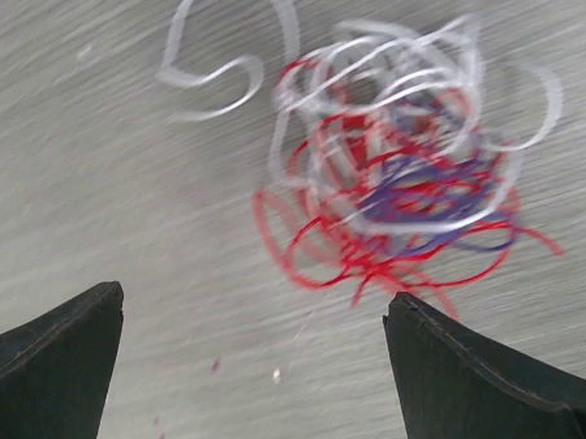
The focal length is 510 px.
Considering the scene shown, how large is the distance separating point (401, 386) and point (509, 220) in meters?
0.137

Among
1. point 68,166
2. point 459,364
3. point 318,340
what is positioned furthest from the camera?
point 318,340

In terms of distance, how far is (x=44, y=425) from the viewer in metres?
0.094

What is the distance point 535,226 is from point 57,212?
0.779 ft

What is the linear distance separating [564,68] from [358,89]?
0.083m

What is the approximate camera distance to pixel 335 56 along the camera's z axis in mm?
223

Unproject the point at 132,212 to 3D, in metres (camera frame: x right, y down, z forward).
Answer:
(-0.083, -0.003, 0.259)

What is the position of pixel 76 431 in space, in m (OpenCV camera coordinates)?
(-0.049, 0.048, 0.110)

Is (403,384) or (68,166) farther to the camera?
(68,166)

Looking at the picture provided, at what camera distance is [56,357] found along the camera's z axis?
9.9cm

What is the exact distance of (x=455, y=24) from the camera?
21.5 cm

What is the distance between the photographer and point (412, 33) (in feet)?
0.713

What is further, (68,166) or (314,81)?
(68,166)

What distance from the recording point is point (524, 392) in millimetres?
77

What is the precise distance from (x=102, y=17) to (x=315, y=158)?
0.115m

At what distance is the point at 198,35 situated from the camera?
0.738 feet

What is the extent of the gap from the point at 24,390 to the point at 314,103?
0.579ft

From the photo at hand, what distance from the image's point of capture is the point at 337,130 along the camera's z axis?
233mm

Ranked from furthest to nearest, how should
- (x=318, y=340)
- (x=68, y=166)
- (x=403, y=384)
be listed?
1. (x=318, y=340)
2. (x=68, y=166)
3. (x=403, y=384)

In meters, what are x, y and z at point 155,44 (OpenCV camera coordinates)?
(-0.062, -0.078, 0.228)

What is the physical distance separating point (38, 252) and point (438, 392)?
23.8 cm

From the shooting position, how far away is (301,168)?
242 mm

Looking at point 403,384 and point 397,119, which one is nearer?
point 403,384
